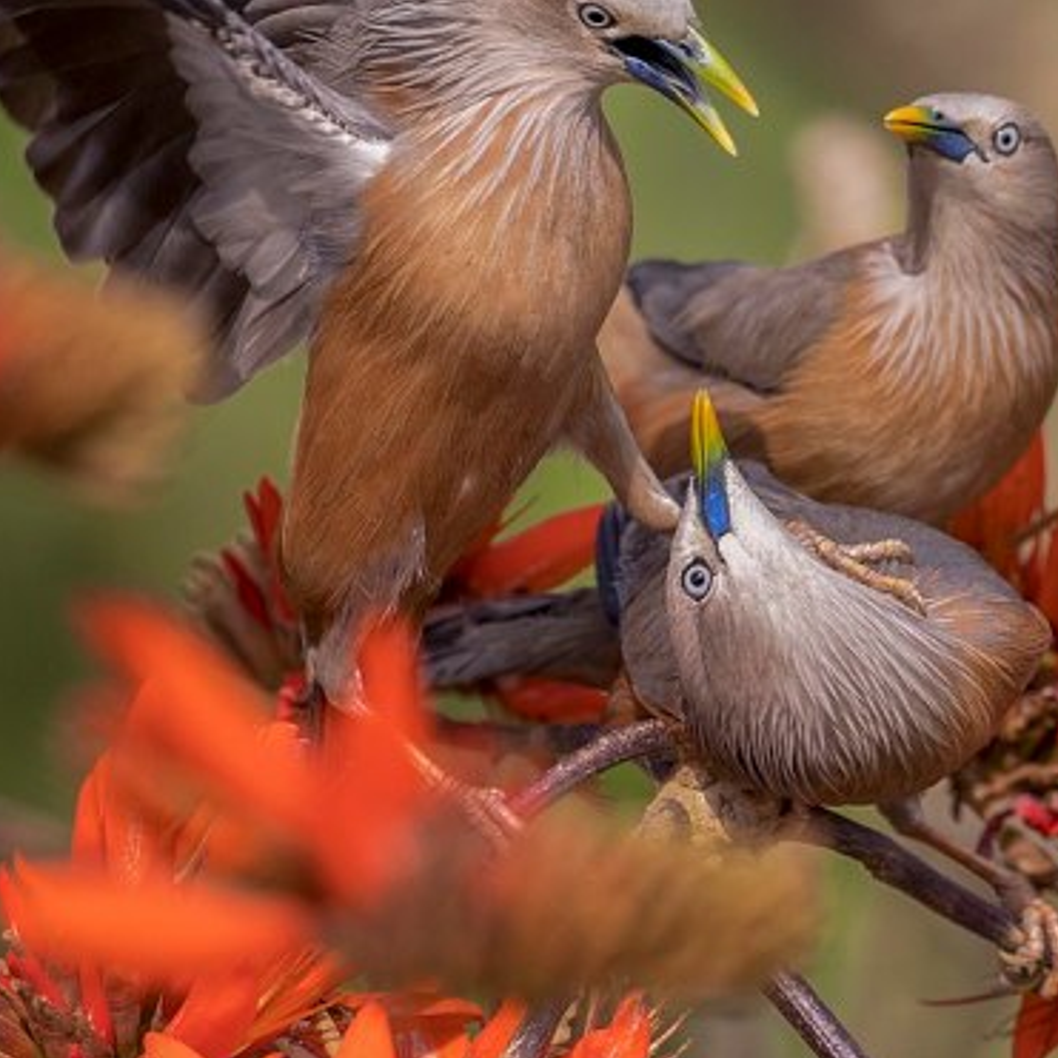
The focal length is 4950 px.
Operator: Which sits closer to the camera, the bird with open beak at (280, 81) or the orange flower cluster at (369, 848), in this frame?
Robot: orange flower cluster
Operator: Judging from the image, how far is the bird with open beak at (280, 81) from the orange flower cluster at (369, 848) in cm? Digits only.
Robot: 16.3
